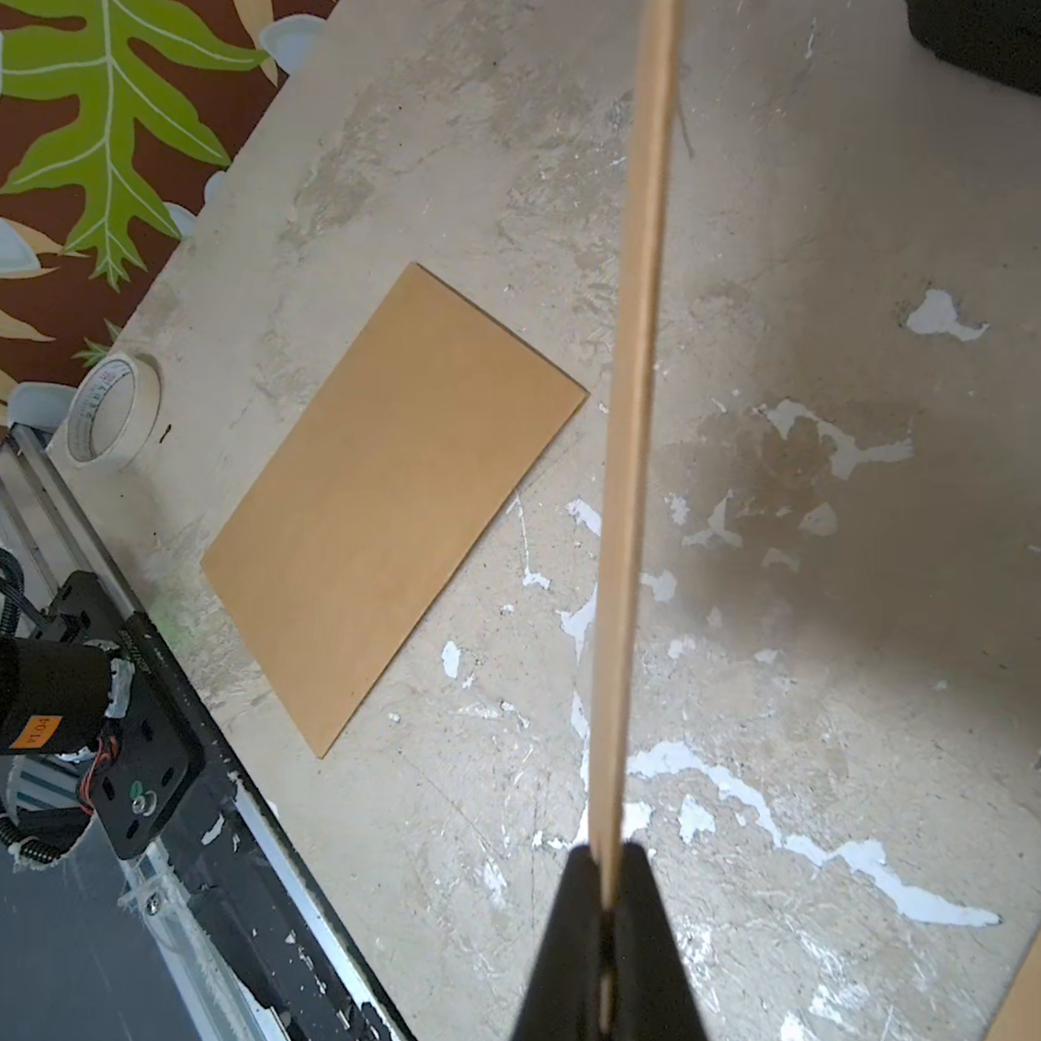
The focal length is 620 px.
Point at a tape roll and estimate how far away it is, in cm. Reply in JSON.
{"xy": [114, 408], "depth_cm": 50.7}
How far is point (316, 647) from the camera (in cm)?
35.7
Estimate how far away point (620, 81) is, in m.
0.384
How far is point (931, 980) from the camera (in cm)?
21.5
